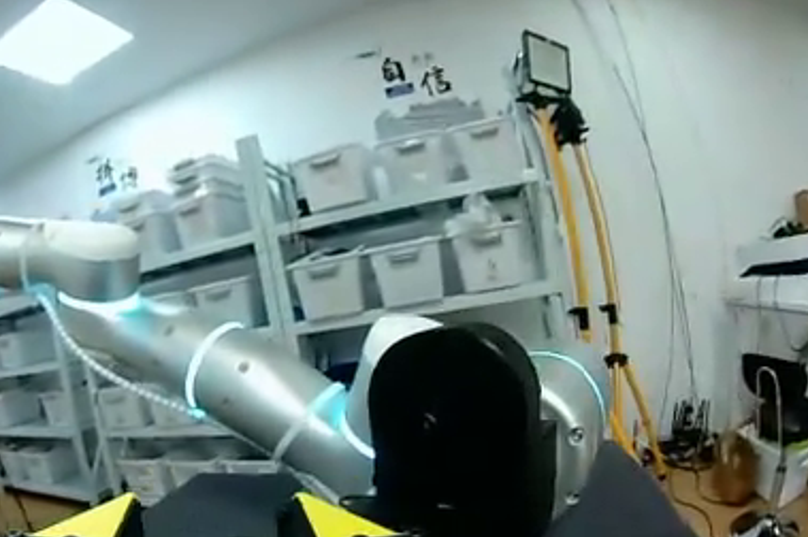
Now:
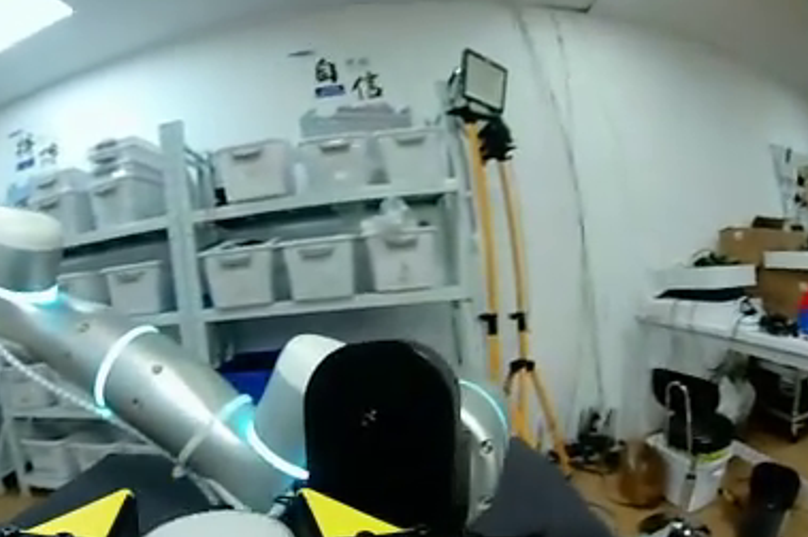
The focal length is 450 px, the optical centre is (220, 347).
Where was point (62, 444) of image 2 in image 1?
[159, 462]
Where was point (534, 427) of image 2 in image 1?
[628, 424]
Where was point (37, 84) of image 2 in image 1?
[108, 110]
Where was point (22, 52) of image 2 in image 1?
[89, 80]
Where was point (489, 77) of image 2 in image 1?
[551, 58]
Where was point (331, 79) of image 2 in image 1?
[399, 78]
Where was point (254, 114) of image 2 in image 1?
[329, 121]
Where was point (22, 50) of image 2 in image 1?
[88, 78]
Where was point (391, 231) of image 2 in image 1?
[475, 229]
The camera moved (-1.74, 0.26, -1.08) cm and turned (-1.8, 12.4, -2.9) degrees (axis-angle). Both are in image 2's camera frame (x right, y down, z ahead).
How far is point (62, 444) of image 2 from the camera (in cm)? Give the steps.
Match in image 1: (159, 462)
Lens distortion: too large to triangulate
Estimated depth ≈ 194.6 cm
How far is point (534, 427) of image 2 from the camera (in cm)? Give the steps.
Match in image 1: (628, 424)
Lens distortion: too large to triangulate
Estimated depth ≈ 183.7 cm
